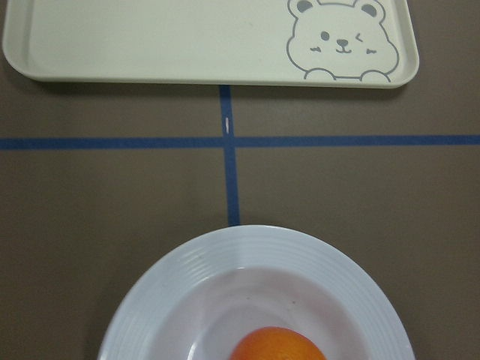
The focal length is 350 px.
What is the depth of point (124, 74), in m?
0.31
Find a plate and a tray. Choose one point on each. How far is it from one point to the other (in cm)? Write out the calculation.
Plate: pixel (237, 280), depth ≈ 25.4 cm
Tray: pixel (297, 43), depth ≈ 34.3 cm
Gap across the image ≈ 21.7 cm
Depth gap = 34.3 − 25.4 = 8.9 cm
Distance = √(gap across the image² + depth gap²) = √(21.7² + 8.9²) = 23.5 cm
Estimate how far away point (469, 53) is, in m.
0.37
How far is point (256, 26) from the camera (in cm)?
34.3
